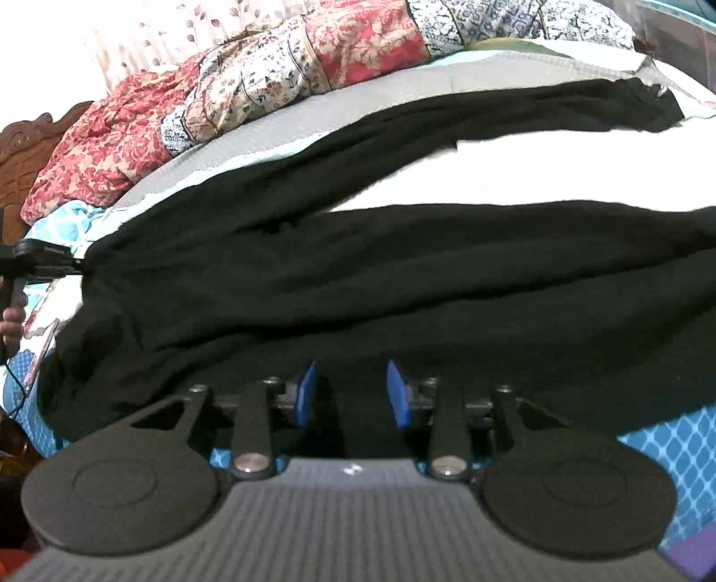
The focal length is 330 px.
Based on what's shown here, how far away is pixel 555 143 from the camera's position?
22.4cm

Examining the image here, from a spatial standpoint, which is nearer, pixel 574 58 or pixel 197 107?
pixel 574 58

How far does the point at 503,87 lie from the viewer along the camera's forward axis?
347 mm

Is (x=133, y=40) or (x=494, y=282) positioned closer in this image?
(x=494, y=282)

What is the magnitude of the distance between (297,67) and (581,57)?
527mm

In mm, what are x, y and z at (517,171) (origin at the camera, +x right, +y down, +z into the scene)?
(124, -86, 214)

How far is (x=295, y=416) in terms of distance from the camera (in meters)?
0.090

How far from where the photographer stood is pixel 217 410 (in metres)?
0.085

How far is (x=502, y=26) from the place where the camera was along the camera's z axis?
45.4 cm

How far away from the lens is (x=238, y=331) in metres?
0.188

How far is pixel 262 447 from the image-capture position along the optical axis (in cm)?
6.1

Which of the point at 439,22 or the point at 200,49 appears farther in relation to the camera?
the point at 200,49

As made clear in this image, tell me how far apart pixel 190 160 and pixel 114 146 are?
0.403 meters

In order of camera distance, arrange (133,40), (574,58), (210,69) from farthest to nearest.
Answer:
1. (133,40)
2. (210,69)
3. (574,58)

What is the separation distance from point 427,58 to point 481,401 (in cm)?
66.1

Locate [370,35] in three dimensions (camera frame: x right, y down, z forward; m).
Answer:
(0.041, -0.485, 0.506)

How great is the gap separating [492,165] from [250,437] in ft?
0.808

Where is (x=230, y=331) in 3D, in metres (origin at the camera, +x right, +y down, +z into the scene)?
(-0.071, 0.026, 0.189)

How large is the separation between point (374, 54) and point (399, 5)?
5.29 inches

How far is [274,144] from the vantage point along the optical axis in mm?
472

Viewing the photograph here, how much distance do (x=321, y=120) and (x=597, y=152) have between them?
0.397 meters

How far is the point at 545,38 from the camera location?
1.374ft

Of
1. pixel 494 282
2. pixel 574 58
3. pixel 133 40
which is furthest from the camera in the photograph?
pixel 133 40
